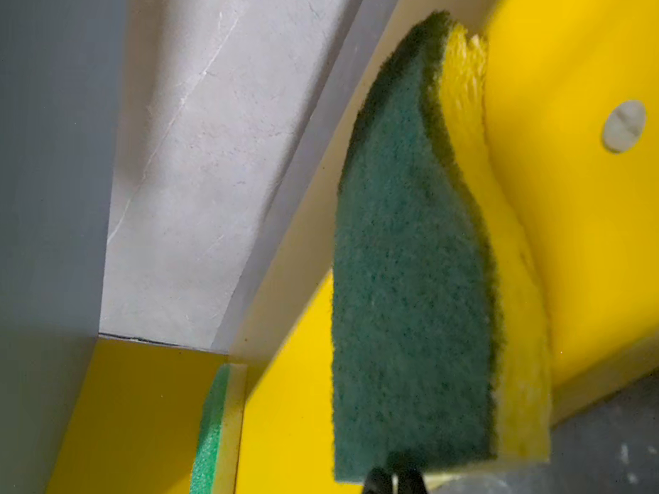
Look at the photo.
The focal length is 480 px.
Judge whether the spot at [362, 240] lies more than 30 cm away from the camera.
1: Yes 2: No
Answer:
2
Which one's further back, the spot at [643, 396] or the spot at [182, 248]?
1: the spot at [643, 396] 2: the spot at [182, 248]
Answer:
2
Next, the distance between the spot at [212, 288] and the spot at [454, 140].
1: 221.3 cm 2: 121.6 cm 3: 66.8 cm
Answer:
3
